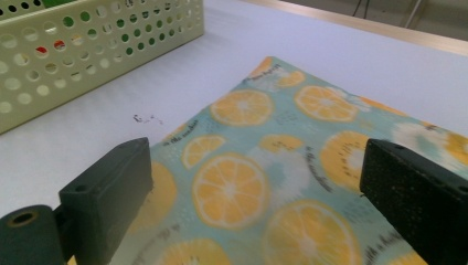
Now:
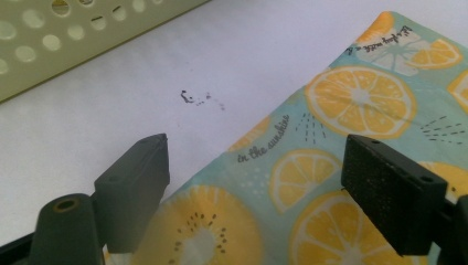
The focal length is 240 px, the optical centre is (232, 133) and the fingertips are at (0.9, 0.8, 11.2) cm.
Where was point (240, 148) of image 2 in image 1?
[166, 140]
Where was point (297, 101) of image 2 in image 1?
[204, 111]
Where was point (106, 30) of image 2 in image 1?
[81, 81]
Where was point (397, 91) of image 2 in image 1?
[264, 100]
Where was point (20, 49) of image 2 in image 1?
[21, 95]
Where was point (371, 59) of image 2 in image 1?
[255, 84]
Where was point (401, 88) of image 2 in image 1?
[266, 99]
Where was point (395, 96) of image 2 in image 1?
[262, 103]
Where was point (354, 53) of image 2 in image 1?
[246, 82]
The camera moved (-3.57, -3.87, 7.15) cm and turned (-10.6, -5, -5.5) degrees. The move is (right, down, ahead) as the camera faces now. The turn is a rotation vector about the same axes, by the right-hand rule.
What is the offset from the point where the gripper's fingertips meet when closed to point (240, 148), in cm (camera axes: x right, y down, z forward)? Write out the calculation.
Match in image 1: (166, 140)
Lens distortion: small
Without the rotation = (166, 140) rotated by (10.6, 5, 5.5) degrees = (189, 90)
Disparity in y = 90 - 148 = -58 px
Pixels from centre = 90 - 133 = -43 px
Depth = (focal length * move down - pixels from centre * move ahead) / disparity = (240 * (-3.87) - (-43) * 7.15) / (-58) = (-928.8 - (-307.45)) / (-58) = -621.35 / (-58) = 10.7 cm
Right of the camera = (x - centre x) * depth / focal length = (240 - 232) * 10.7 / 240 = 0.4 cm
Down from the camera = (y - centre y) * depth / focal length = (148 - 133) * 10.7 / 240 = 0.7 cm
From the fingertips = (right, down, depth) - fingertips = (0.4, 0.7, 10.7) - (0.9, 0.8, 11.2) = (-0.5, -0.1, -0.5) cm
Is that point where the fingertips would close? yes
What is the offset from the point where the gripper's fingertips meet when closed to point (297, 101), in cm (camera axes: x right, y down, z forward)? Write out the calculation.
Match in image 1: (204, 111)
Lens distortion: small
Without the rotation = (204, 111) rotated by (10.6, 5, 5.5) degrees = (229, 64)
Disparity in x = 229 - 297 = -68 px
Pixels from centre = 229 - 232 = -3 px
Depth = (focal length * move right - pixels from centre * move ahead) / disparity = (240 * (-3.57) - (-3) * 7.15) / (-68) = (-856.8 - (-21.45)) / (-68) = -835.35 / (-68) = 12.3 cm
Right of the camera = (x - centre x) * depth / focal length = (297 - 232) * 12.3 / 240 = 3.3 cm
Down from the camera = (y - centre y) * depth / focal length = (101 - 133) * 12.3 / 240 = -1.6 cm
From the fingertips = (right, down, depth) - fingertips = (3.3, -1.6, 12.3) - (0.9, 0.8, 11.2) = (2.4, -2.4, 1.1) cm
Is that point where the fingertips would close? no
